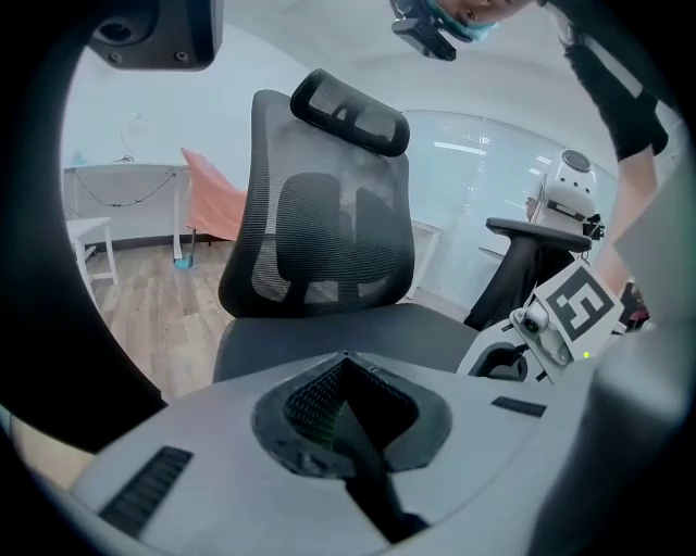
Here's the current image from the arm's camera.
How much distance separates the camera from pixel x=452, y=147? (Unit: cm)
It's roughly 159.2 centimetres from the lens.

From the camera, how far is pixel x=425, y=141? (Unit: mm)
Approximately 1766 millimetres.

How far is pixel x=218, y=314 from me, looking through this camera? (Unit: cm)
73.2 centimetres, roughly.

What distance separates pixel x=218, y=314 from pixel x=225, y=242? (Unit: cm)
About 141.2 centimetres, straight-line.

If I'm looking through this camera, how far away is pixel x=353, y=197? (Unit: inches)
I'd estimate 15.0 inches.

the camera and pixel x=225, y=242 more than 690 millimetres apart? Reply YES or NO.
YES

